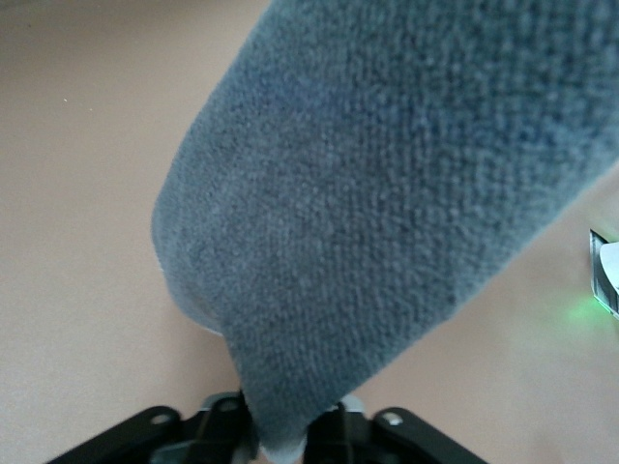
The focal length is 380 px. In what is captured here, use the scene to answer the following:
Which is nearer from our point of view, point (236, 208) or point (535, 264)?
point (236, 208)

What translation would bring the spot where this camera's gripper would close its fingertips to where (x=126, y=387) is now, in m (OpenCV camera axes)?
(-0.134, 0.055, 0.123)

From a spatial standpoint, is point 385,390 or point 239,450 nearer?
point 239,450

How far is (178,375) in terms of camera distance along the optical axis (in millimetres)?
308

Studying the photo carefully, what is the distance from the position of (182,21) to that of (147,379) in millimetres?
462

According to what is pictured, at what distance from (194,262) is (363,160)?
0.064m

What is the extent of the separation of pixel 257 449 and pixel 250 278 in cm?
7.1

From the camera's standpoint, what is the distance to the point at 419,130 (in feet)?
0.228

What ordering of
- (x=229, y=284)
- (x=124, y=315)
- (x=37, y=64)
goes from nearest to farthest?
1. (x=229, y=284)
2. (x=124, y=315)
3. (x=37, y=64)

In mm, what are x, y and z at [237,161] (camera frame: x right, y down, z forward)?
(-20, -20, 100)

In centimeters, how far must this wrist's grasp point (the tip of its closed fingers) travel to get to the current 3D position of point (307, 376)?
7.5

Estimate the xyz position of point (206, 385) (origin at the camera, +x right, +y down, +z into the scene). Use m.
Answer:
(-0.089, 0.126, 0.314)

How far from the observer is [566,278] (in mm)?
632

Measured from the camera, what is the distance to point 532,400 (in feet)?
1.576

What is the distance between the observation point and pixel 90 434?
0.265 meters

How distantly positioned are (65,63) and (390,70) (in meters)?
0.453

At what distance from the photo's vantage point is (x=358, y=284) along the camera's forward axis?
8.3 centimetres

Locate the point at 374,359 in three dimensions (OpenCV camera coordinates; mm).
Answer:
(14, 28, 86)

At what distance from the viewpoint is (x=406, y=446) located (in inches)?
3.86

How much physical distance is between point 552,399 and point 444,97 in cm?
57.9

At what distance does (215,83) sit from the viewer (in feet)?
1.584

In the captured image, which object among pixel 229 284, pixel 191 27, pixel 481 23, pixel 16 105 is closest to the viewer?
pixel 481 23

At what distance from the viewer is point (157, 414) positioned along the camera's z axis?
11.0 centimetres

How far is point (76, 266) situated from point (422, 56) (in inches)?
13.04

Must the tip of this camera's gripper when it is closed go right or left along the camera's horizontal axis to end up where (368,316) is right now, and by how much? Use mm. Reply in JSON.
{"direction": "right", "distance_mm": 23}

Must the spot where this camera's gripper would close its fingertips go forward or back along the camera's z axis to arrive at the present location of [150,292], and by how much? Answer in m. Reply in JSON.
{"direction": "forward", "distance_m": 0.164}

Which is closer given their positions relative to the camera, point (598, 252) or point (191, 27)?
point (191, 27)
